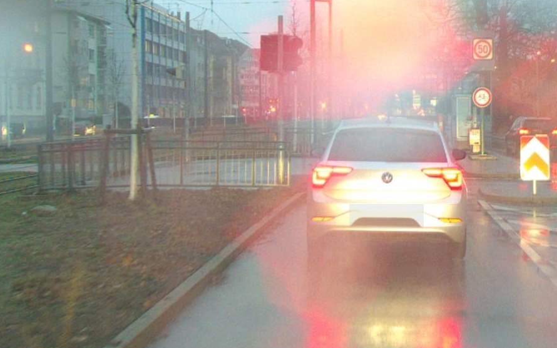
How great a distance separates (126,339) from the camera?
6568mm

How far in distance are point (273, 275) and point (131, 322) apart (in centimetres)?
280

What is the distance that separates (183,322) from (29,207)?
37.7 ft

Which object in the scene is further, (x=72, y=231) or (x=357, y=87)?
(x=72, y=231)

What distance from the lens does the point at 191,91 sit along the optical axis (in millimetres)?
32024

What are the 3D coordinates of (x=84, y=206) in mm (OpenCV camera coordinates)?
(-3292, 506, 17994)

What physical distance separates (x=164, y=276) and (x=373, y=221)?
2090 millimetres

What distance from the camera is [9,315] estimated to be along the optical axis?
7644mm

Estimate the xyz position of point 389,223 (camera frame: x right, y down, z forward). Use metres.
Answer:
(1.08, 0.46, 9.84)

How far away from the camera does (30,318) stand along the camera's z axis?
751cm

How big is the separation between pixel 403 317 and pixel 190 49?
23.0 metres

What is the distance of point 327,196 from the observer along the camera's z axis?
32.8 feet

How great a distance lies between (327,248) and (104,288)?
2.34 metres

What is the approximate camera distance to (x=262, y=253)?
10890 mm

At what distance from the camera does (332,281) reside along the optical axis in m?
9.72

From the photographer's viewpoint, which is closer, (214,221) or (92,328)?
(92,328)

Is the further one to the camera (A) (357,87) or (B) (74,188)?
(B) (74,188)

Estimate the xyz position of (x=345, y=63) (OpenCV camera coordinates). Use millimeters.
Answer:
(644, -1030, 9863)

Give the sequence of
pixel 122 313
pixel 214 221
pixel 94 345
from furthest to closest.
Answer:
pixel 214 221 > pixel 122 313 > pixel 94 345

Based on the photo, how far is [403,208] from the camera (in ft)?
32.3

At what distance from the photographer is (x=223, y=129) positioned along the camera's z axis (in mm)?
34535

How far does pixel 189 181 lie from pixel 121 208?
3790 mm

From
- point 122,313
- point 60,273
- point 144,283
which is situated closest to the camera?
point 122,313
